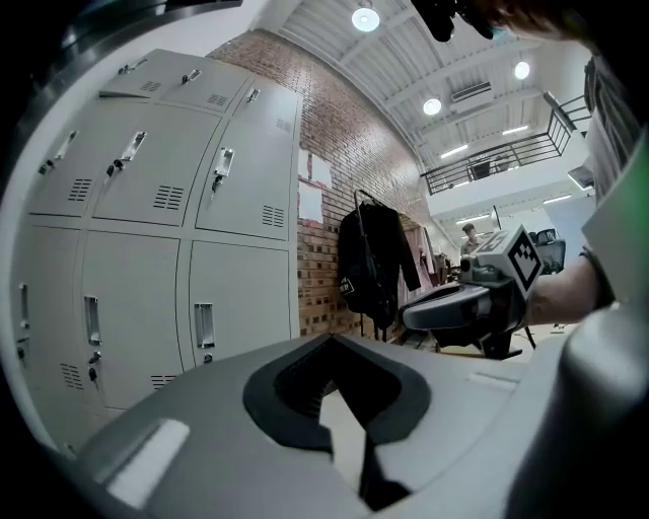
Tell me whether the black backpack at (370, 269) is closer to the camera than pixel (392, 148). (Y/N) Y
From the camera's point of view, is pixel (375, 275) or pixel (212, 303) farther away? pixel (375, 275)
For pixel (328, 123) and pixel (443, 164), which is farther from the camera? pixel (443, 164)
How far away from the viewer does pixel (333, 252) sit in mm? Digits only. 1152
Checking: how far is pixel (333, 252) from pixel (287, 275) in mm? Digits only. 726
